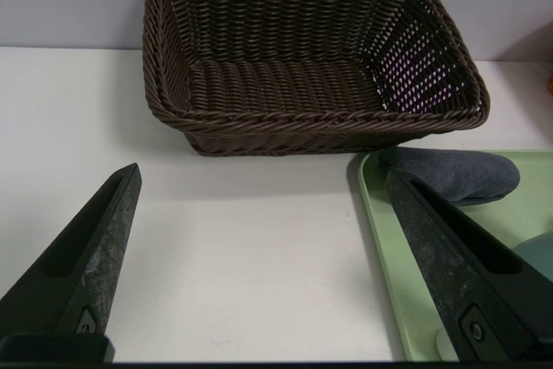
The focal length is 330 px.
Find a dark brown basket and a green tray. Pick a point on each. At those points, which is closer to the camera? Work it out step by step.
Dark brown basket: pixel (318, 123), depth ≈ 25.6 cm
Green tray: pixel (385, 256), depth ≈ 30.1 cm
Compare the depths: 25.6 < 30.1
Answer: dark brown basket
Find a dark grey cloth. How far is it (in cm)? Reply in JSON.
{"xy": [458, 171], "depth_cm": 30.8}
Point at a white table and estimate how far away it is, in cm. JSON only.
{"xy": [241, 246], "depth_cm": 30.5}
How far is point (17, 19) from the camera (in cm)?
36.9
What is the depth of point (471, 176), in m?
0.310
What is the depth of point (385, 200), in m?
0.341
